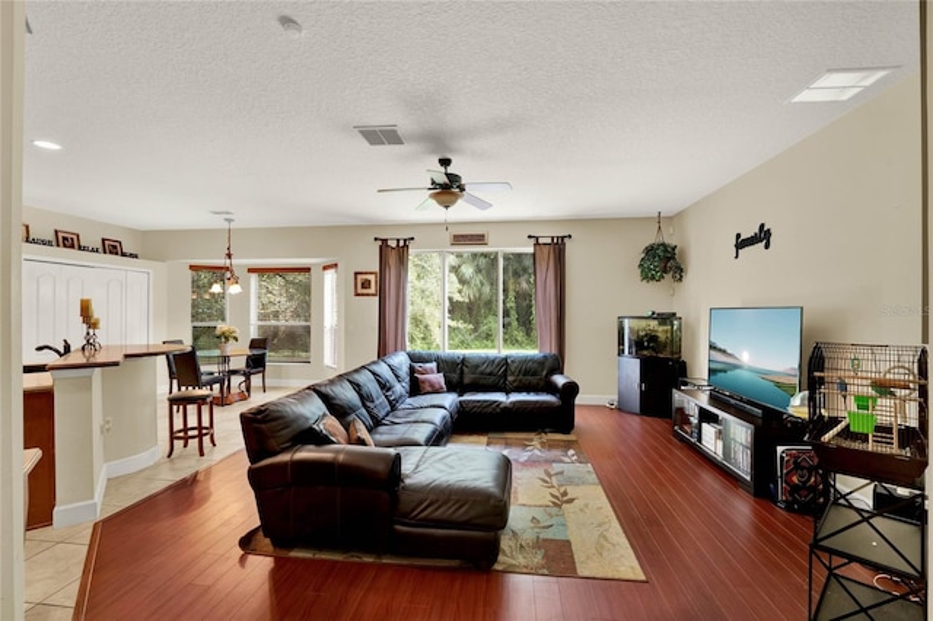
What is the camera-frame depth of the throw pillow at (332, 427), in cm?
271.2
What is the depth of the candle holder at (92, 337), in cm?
361.5
